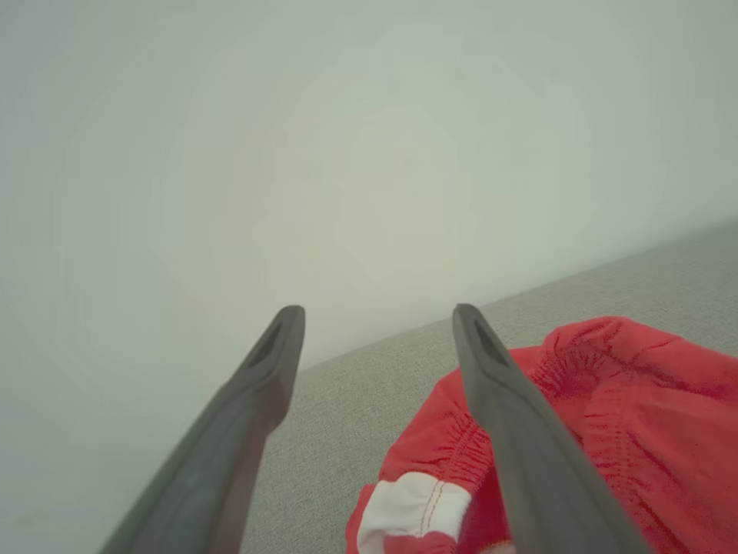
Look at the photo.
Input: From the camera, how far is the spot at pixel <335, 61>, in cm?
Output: 35.6 centimeters
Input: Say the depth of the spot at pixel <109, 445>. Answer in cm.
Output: 46.8 centimeters
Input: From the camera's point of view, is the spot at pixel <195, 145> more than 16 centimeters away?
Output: yes
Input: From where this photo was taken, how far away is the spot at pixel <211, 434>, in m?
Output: 0.068 meters
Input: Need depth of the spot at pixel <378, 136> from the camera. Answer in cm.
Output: 39.3 centimeters
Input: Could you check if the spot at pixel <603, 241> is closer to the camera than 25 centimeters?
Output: no
